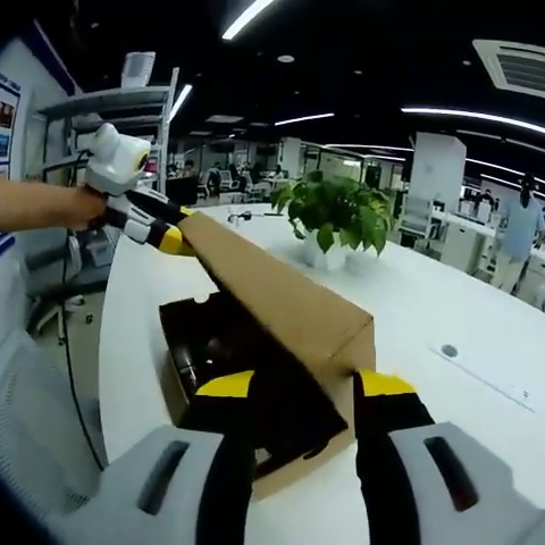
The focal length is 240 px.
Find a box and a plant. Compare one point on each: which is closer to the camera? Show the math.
Box: at (269, 311), depth ≈ 12.8 cm
Plant: at (344, 207), depth ≈ 62.0 cm
Comparison: 12.8 < 62.0
Answer: box
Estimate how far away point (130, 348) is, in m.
0.330
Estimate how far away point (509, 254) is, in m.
1.845
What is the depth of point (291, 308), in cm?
13.0
